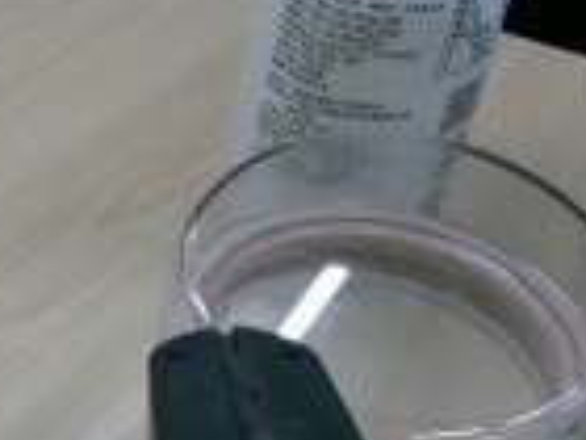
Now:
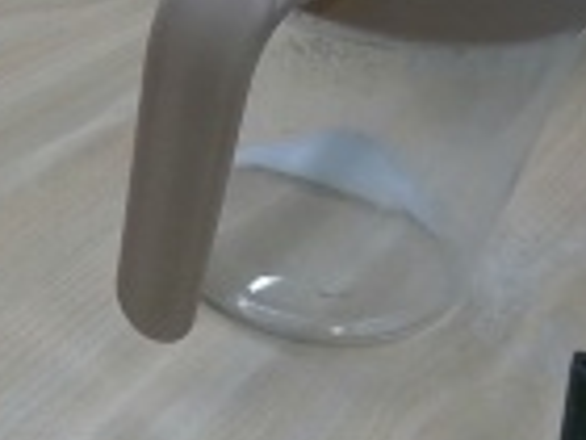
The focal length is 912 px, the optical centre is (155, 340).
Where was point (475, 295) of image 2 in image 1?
out of view
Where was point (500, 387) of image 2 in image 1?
out of view
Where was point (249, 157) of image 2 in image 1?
out of view
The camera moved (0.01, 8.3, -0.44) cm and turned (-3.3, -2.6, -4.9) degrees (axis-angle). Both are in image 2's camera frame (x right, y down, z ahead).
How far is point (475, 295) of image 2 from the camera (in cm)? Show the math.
In image 1: out of view, so can't triangulate
Depth ~ 22.3 cm
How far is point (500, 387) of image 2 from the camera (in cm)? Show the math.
In image 1: out of view, so can't triangulate
Depth ~ 20.3 cm
